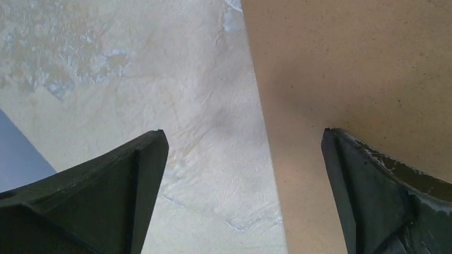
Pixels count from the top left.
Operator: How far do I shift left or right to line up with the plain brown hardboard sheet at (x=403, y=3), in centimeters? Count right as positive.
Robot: +7.4
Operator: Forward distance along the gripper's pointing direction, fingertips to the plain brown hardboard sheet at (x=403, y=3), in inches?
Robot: 1.8
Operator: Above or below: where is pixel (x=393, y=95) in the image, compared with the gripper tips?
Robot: above
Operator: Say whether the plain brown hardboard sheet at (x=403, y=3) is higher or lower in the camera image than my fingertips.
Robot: higher
